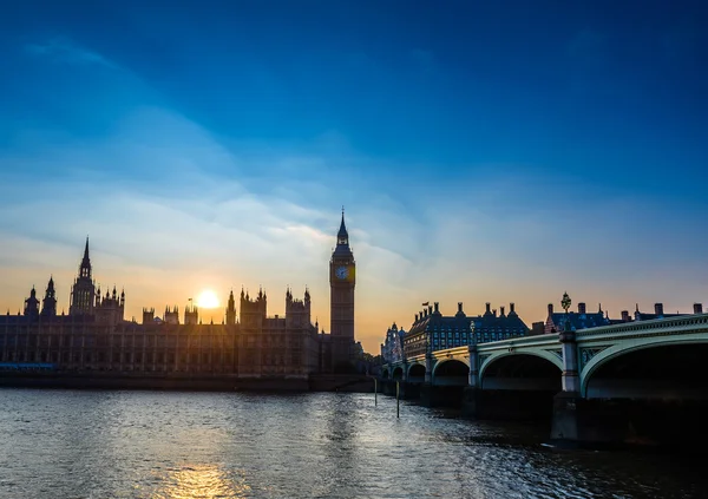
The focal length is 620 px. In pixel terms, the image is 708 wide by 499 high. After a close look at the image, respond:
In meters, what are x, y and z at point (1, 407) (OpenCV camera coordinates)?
(-37.59, 16.88, 65.88)

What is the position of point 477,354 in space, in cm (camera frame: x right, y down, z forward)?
(1132, 964, 5666)

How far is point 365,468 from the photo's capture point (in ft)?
99.2

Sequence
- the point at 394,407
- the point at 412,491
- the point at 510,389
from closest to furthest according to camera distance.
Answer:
the point at 412,491
the point at 510,389
the point at 394,407

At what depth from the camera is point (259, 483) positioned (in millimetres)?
26641

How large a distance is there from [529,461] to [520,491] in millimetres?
7035

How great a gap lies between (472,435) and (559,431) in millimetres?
8181

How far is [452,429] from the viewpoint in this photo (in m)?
46.5

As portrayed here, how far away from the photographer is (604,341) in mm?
34000

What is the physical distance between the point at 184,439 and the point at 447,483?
836 inches

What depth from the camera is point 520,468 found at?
98.0 ft

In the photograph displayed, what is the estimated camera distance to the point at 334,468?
3017 cm

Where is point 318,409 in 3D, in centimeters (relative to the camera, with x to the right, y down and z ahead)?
(-409, 1825, 7019)

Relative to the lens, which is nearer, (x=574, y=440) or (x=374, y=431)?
(x=574, y=440)

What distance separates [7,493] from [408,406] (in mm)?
56594

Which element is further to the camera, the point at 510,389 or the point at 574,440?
the point at 510,389

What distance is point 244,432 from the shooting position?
4550 cm

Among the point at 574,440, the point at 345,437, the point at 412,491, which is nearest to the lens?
the point at 412,491

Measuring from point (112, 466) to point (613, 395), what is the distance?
28227 mm

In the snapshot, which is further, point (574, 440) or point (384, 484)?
point (574, 440)

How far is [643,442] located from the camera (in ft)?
115

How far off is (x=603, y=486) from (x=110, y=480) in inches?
833

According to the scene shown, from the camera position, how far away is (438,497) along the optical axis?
953 inches
